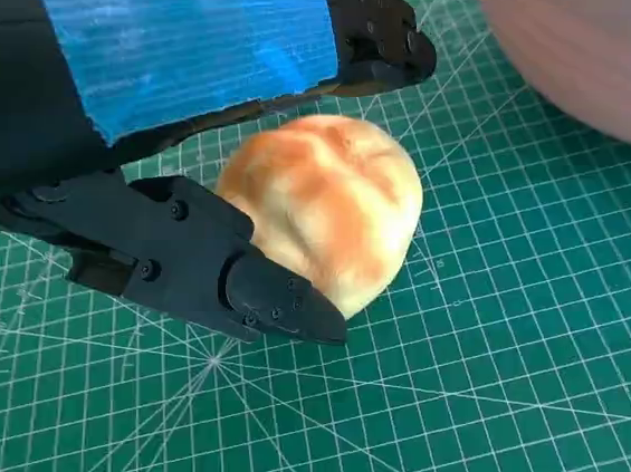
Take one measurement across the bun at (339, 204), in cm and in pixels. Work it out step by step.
Physical size: about 6.7 cm
Opposite edges: (251, 135), (406, 256)
Apparent size = sqrt((406 - 251)^2 + (256 - 135)^2) = 197 px
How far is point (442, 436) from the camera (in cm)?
14.1
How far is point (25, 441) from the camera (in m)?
0.15
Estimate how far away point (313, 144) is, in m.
0.14
